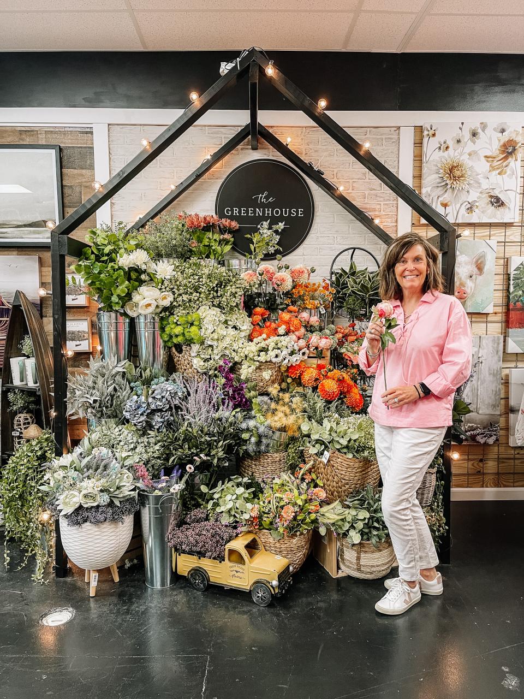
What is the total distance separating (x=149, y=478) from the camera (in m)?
2.58

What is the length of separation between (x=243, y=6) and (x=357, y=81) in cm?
110

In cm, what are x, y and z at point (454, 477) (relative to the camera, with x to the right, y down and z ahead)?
(170, 113, 388)

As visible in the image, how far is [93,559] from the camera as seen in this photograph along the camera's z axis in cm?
238

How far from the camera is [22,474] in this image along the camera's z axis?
280 centimetres

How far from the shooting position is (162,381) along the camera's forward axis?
2.88 meters

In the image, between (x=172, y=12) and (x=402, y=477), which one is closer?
(x=402, y=477)

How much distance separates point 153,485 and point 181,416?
0.44 m

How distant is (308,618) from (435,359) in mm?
1468

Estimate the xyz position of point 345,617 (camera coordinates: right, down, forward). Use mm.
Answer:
(427, 1372, 2252)

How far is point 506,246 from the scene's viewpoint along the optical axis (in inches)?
150

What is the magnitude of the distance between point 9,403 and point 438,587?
3197 millimetres

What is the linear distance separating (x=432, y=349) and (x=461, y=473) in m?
2.18

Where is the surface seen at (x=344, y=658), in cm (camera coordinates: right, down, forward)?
(37, 138, 196)

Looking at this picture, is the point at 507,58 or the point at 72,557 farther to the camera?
the point at 507,58

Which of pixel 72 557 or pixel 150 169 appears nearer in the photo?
pixel 72 557

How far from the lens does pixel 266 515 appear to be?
256 cm

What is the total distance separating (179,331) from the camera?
2908 mm

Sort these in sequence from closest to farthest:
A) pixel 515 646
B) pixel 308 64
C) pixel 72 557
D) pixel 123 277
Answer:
pixel 515 646, pixel 72 557, pixel 123 277, pixel 308 64

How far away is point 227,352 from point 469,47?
10.7 feet

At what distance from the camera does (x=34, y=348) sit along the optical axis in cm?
311

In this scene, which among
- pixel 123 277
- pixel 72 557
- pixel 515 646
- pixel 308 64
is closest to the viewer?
pixel 515 646

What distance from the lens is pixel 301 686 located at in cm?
181
